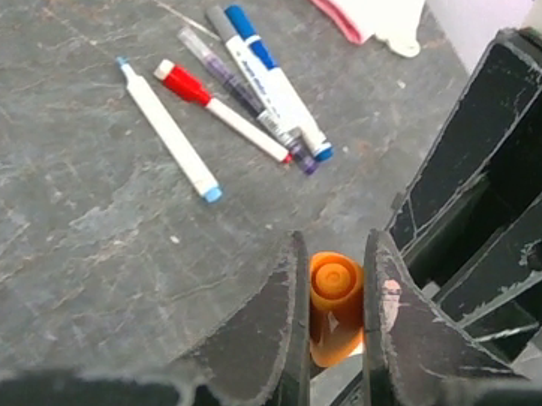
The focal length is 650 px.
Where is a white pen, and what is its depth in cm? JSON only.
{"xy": [165, 128], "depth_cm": 40.9}
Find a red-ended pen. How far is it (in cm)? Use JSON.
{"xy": [178, 80], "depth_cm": 43.4}
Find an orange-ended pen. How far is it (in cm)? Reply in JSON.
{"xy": [333, 270], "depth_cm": 11.9}
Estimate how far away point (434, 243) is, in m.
0.194
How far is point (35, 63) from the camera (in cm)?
38.1
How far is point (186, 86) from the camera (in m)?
0.436
